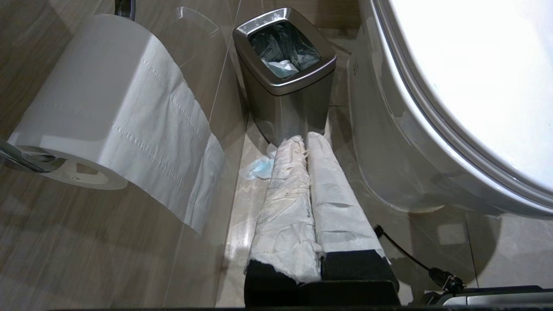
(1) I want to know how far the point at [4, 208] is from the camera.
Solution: 8.1 in
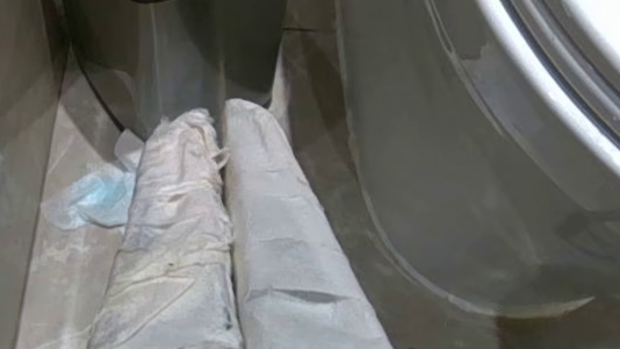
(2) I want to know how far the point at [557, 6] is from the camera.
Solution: 14.9 in
